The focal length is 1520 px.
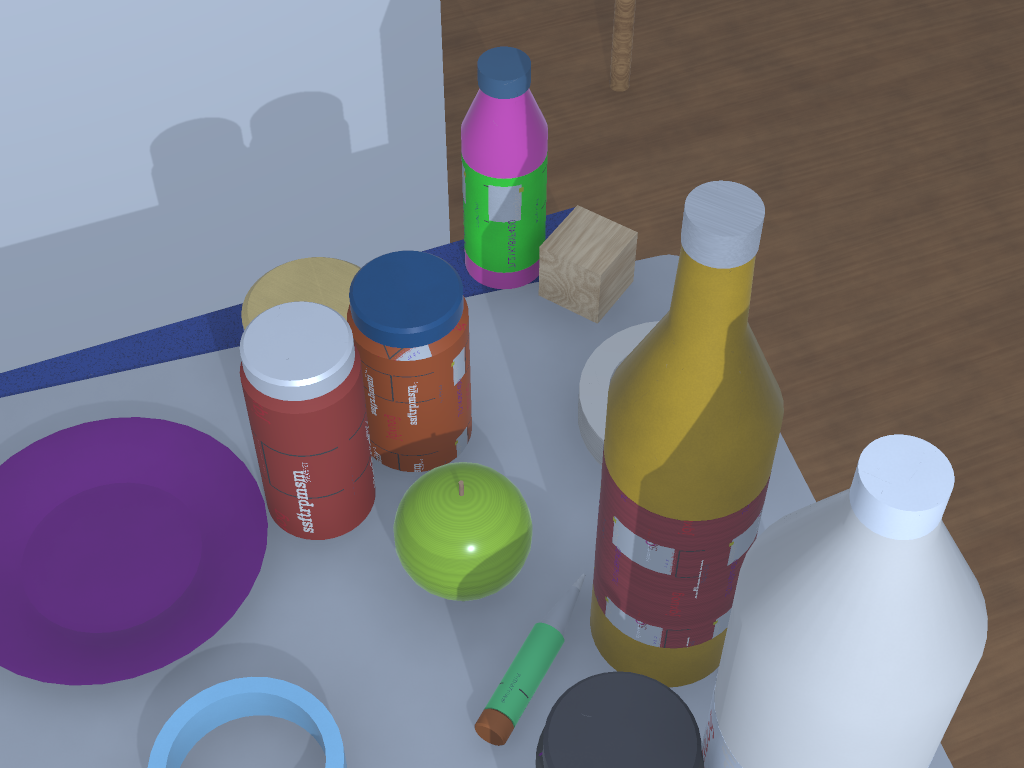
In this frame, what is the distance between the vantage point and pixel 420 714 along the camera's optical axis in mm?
768

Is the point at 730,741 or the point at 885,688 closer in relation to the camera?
the point at 885,688

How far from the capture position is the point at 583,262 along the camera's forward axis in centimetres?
90.9

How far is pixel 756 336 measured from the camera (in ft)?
6.029

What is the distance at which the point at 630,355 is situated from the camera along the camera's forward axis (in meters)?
0.654

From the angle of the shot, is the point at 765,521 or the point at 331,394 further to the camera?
the point at 765,521

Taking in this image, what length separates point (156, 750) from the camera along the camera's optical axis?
729mm

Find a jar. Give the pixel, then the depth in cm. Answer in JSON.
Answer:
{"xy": [308, 419], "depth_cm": 74.7}

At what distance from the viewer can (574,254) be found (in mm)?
914

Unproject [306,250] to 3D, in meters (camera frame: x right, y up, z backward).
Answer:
(-0.182, 0.118, -1.345)

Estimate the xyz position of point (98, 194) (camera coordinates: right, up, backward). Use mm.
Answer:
(-329, 151, -1210)

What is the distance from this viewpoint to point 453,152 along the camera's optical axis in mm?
2046

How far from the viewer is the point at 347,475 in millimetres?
794

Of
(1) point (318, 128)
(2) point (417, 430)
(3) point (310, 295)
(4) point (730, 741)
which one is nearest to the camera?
(4) point (730, 741)

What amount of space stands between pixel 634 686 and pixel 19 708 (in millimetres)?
333

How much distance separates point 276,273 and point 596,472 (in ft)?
0.748

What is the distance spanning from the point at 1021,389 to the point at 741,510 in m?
1.225

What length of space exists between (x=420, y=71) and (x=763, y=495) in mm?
671
